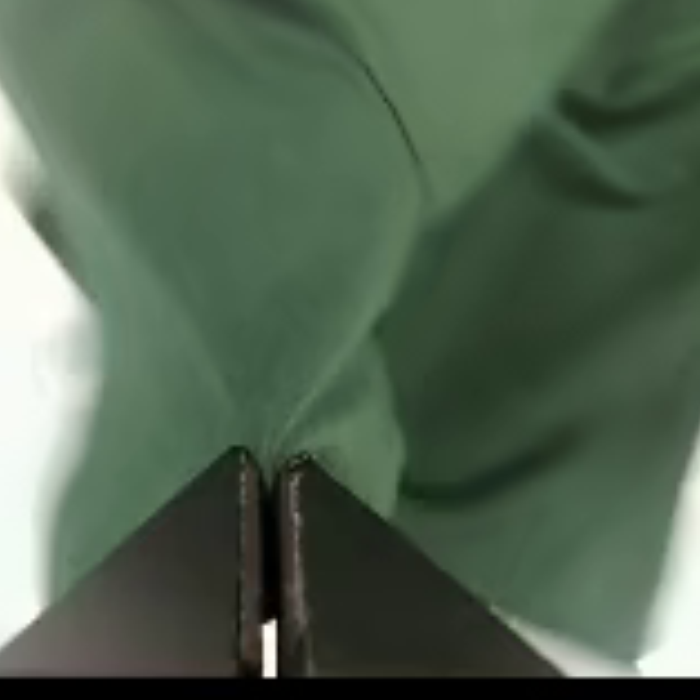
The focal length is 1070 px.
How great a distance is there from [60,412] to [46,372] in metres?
0.01

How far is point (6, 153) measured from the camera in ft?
1.02

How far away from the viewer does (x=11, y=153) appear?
0.31m

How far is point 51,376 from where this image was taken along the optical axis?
0.32 metres

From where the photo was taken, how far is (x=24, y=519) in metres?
0.32

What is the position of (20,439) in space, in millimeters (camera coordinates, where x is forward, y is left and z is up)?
(315, 98, -27)

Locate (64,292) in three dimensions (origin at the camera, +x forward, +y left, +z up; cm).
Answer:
(32.1, 8.7, 1.8)

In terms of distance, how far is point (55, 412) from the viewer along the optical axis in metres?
0.32

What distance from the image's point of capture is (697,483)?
438 mm

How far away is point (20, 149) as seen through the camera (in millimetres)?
312

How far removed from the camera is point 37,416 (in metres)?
0.32

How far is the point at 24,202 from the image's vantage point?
314 millimetres

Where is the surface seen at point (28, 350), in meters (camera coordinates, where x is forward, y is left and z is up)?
(0.316, 0.096, 0.000)
